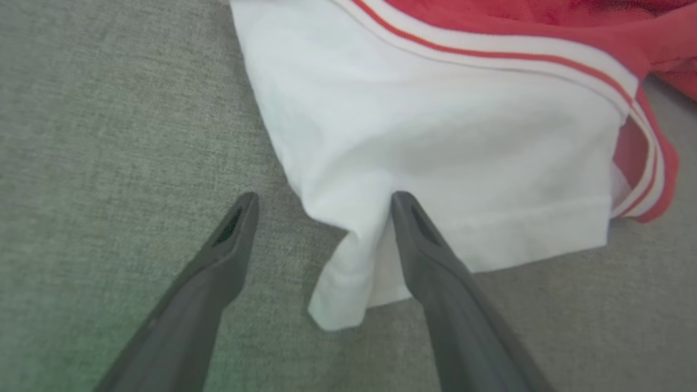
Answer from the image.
The spot at x=664, y=251 is farther from the camera than the spot at x=227, y=169 by 67 mm.
The depth of the spot at x=134, y=151 is 91 mm.
The camera sees the spot at x=488, y=360 at a depth of 61 mm.
The distance between the lens and the spot at x=574, y=78 is 122 mm.
From the lens, the spot at x=25, y=32 is about 90 mm away.
The distance between the lens and the spot at x=573, y=266 is 139 mm.
The direct distance between the spot at x=25, y=32 and the spot at x=664, y=251 works out to 280 mm.
A straight line from the spot at x=134, y=151 to the spot at x=573, y=266 would be 168 mm long.
